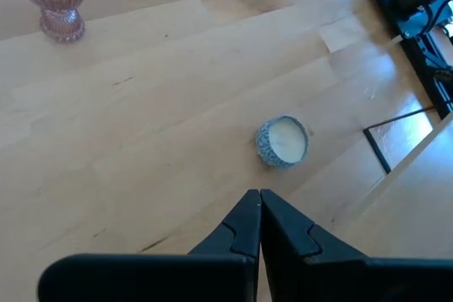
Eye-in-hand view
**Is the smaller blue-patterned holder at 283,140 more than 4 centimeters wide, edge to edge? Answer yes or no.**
yes

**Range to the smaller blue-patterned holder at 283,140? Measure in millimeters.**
322 millimeters

